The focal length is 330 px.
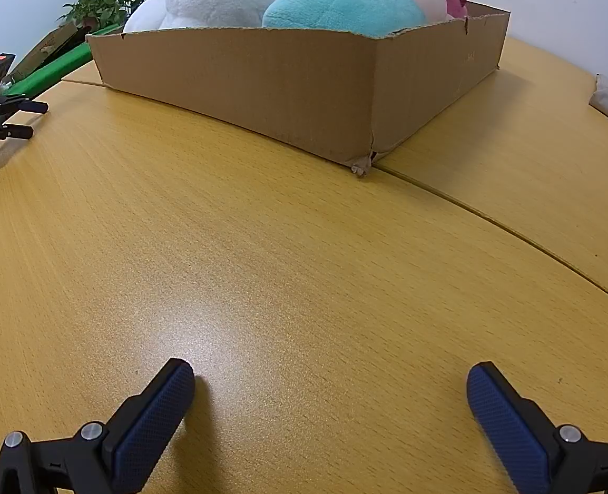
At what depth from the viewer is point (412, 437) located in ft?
0.31

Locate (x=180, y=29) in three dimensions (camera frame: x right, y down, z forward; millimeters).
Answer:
(-91, -156, 181)

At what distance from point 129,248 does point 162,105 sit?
18.7 centimetres

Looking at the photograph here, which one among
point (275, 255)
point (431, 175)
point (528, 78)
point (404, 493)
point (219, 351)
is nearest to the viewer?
point (404, 493)

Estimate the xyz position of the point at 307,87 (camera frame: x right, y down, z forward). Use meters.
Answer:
(0.001, -0.086, 0.160)

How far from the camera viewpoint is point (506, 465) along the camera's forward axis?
0.06 meters

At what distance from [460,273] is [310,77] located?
4.88 inches

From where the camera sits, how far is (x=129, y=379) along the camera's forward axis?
115 millimetres

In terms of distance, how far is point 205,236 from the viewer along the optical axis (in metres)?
0.16

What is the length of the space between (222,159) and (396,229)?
121mm

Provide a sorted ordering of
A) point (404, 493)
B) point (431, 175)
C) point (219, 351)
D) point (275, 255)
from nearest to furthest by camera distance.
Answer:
point (404, 493) → point (219, 351) → point (275, 255) → point (431, 175)

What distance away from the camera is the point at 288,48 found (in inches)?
5.79

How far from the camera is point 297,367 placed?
11.6cm

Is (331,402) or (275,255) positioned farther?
(275,255)

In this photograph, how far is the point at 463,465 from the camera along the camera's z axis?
0.09 m

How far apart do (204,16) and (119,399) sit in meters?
0.27

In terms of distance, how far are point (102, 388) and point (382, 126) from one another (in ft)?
0.62

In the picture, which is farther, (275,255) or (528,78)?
(528,78)

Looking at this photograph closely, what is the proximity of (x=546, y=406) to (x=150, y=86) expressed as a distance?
378mm

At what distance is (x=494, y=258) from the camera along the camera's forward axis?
5.57 inches

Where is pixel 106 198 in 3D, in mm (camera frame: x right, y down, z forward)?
(-136, -35, 191)

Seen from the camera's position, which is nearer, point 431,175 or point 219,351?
point 219,351

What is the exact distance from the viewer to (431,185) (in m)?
0.18
